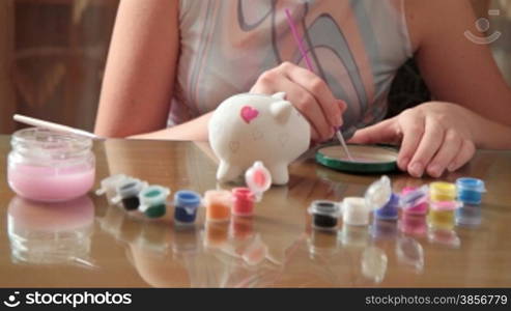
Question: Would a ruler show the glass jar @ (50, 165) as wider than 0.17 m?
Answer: no

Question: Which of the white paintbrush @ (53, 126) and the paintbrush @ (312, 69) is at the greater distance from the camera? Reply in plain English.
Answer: I think the paintbrush.

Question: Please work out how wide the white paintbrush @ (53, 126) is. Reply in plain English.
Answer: roughly 0.006 m

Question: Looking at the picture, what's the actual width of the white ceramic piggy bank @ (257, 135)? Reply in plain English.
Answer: 0.086 m wide.

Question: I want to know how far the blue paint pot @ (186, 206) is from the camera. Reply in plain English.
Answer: 0.886 m.

